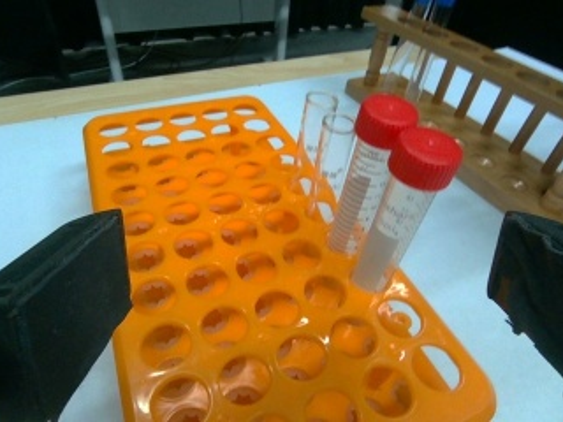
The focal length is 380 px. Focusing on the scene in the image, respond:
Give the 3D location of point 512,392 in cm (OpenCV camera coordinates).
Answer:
(11.3, 9.0, 18.9)

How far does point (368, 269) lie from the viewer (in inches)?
6.22

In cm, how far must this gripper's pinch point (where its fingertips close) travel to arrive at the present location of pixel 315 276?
6.0

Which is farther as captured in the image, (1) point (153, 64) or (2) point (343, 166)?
(1) point (153, 64)

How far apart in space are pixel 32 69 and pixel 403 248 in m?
1.79

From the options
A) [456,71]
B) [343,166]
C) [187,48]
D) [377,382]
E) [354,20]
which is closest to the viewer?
[377,382]

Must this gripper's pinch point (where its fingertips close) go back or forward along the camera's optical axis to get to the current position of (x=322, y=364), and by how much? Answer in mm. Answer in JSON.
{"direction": "forward", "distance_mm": 27}

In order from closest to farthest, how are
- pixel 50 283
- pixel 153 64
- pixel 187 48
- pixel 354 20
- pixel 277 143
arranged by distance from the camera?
pixel 50 283, pixel 277 143, pixel 153 64, pixel 187 48, pixel 354 20

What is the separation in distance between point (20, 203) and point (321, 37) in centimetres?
238.7

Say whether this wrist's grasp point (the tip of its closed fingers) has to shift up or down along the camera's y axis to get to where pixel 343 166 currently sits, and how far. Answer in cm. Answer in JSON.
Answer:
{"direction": "up", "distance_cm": 2.8}

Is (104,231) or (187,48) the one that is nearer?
(104,231)

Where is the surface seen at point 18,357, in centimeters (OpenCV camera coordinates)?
(-3.9, 2.2, 5.5)

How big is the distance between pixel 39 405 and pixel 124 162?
0.582ft

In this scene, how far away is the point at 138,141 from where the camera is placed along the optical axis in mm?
233

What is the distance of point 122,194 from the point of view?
20.0 centimetres

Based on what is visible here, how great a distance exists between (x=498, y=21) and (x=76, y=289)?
129.9 cm

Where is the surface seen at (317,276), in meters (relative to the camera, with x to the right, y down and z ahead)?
(0.016, 0.029, 0.169)

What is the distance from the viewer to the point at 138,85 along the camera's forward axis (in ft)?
1.41

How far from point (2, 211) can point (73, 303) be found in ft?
0.75

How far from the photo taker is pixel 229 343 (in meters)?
0.14

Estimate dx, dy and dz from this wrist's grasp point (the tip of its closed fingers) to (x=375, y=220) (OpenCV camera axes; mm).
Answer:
(29, -4, 32)

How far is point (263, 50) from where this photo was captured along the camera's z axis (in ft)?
6.86

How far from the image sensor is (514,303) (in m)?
0.08

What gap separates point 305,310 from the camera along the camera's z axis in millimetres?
156

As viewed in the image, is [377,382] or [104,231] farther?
[377,382]

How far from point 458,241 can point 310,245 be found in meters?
0.13

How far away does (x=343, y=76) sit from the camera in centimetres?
44.3
